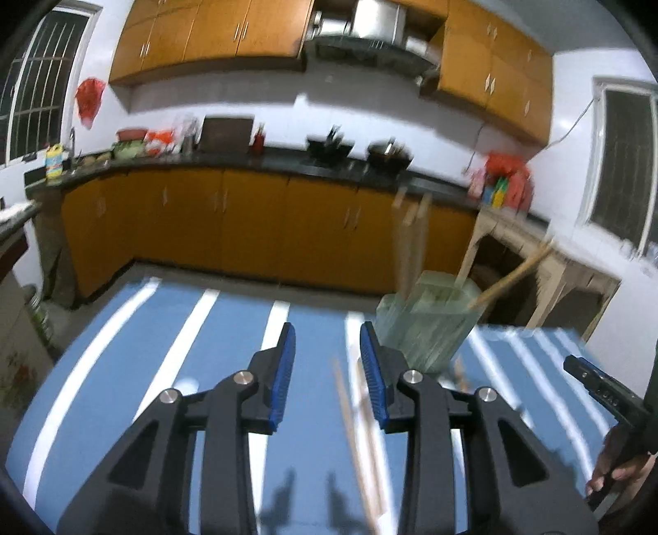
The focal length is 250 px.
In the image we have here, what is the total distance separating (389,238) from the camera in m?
1.482

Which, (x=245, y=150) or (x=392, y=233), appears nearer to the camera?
(x=392, y=233)

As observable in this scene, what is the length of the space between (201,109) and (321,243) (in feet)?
4.893

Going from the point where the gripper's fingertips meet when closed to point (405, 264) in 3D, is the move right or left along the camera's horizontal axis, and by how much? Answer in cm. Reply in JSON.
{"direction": "right", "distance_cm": 6.6}

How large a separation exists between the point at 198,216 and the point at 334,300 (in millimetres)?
1018

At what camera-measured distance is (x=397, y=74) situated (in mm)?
1461

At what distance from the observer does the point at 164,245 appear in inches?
57.68

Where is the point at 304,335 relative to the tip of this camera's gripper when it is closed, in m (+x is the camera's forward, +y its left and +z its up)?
(0.265, 0.038, -0.073)

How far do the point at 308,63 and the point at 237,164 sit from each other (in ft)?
3.421

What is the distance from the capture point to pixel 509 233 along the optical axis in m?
1.049

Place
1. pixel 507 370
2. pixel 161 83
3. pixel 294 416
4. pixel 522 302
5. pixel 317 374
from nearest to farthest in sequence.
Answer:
pixel 294 416 < pixel 317 374 < pixel 507 370 < pixel 522 302 < pixel 161 83

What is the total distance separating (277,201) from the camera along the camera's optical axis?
4.485 ft

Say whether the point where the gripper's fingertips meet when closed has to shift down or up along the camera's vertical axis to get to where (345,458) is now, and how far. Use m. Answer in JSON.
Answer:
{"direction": "down", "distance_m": 0.177}

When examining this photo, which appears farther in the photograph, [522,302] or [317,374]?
[522,302]

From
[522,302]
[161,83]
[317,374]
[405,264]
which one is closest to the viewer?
[405,264]

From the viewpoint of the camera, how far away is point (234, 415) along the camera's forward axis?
0.201 ft

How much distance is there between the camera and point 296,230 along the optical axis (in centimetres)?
145.3

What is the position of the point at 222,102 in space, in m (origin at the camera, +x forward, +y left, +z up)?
(1.537, 0.831, 1.295)

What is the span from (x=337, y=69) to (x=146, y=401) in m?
2.089

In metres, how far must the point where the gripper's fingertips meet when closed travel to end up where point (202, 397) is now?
0.074

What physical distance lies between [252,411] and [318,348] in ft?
1.050

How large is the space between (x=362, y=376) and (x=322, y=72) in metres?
1.978

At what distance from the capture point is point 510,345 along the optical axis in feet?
1.453

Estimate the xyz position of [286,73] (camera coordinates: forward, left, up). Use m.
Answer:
(1.467, 0.319, 1.462)

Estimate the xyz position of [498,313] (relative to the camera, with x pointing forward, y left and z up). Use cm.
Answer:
(124.2, -101.5, -27.1)

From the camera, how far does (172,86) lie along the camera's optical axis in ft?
4.622

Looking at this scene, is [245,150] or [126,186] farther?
[245,150]
